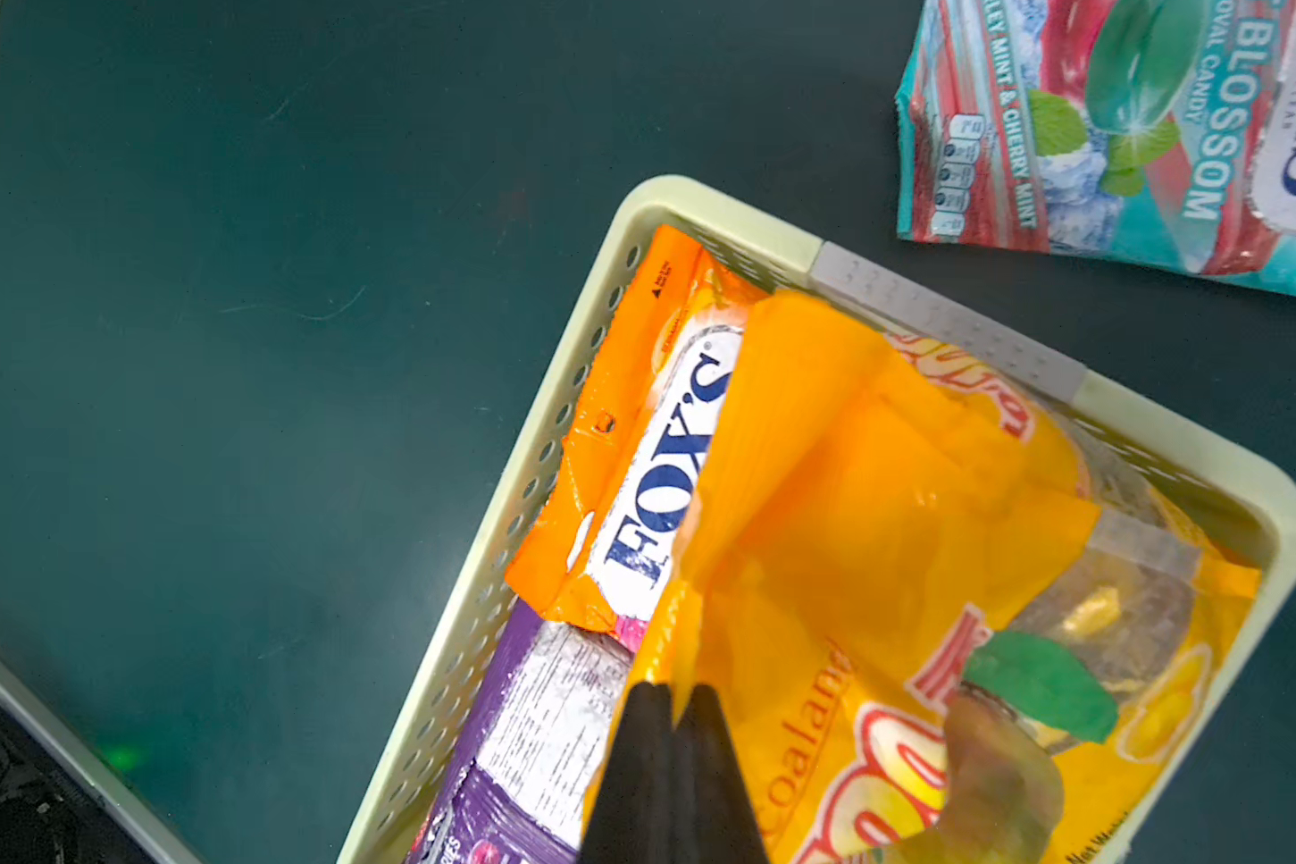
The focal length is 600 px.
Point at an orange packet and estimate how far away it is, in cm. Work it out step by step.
Position in the image: (589, 568)
Opposite edges: (567, 621), (718, 262)
Size in the image = √((718 - 567)² + (621 - 262)²) = 389 px
Real size ≈ 13.3 cm
Depth = focal length · real size / size in the image = 600 · 13.3 / 389 = 20.5 cm
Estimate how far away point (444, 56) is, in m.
0.322
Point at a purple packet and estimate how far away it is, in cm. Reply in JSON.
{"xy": [489, 863], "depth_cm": 23.1}
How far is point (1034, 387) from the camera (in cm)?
16.9
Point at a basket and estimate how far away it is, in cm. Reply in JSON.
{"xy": [1226, 487], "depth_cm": 15.7}
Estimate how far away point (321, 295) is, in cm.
34.4
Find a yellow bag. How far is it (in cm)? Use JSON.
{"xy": [882, 509], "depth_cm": 10.4}
